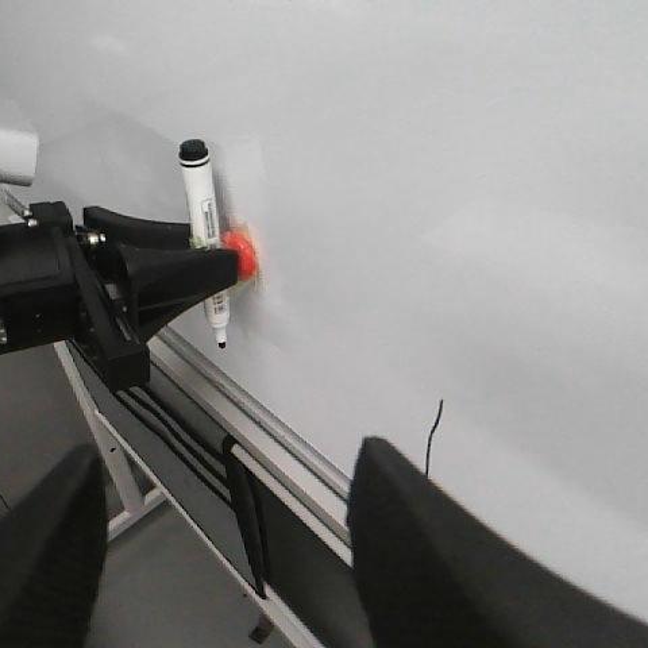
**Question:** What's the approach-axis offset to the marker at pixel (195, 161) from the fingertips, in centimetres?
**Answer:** About 23.2 centimetres.

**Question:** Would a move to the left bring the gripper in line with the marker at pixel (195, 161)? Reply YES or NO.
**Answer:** YES.

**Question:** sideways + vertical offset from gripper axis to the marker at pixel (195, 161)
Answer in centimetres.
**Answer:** Left by 1.6 centimetres and up by 2.5 centimetres.

